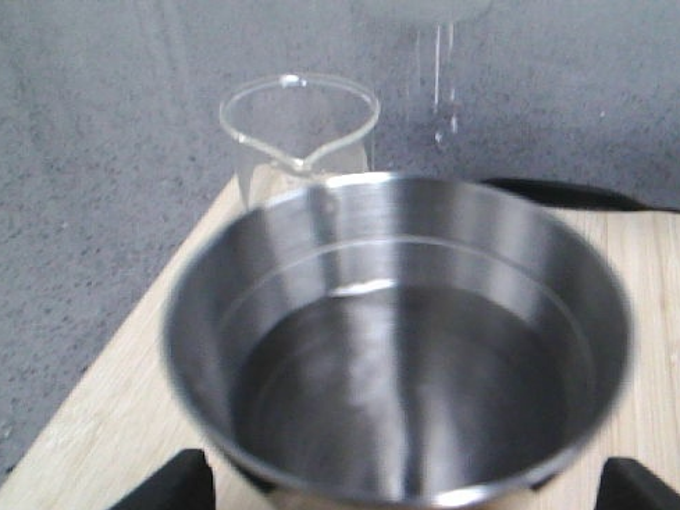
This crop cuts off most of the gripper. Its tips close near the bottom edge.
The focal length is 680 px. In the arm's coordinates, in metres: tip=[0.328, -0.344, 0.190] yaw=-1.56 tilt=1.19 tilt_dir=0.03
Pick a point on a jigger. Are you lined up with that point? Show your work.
Jigger: at (395, 346)
Spot straight below the gripper: (407, 500)
Offset right in the picture ≈ -0.002 m
Offset up in the picture ≈ 0.017 m
Picture right, in the arm's axes = (cos(yaw), sin(yaw)) = (cos(-1.56), sin(-1.56)) = (0.011, -1.000)
Picture up, in the arm's axes = (-sin(yaw), cos(yaw)) = (1.000, 0.011)
Move = offset right · picture right + offset up · picture up = -0.002 · (0.011, -1.000) + 0.017 · (1.000, 0.011) = (0.017, 0.002) m
Target = tip + move = (0.328, -0.344) + (0.017, 0.002) = (0.345, -0.342) m
Distance to move = √(0.017² + 0.002²) = 0.017 m
Lined up (within 0.02 m)? 0.017 < 0.02, so yes
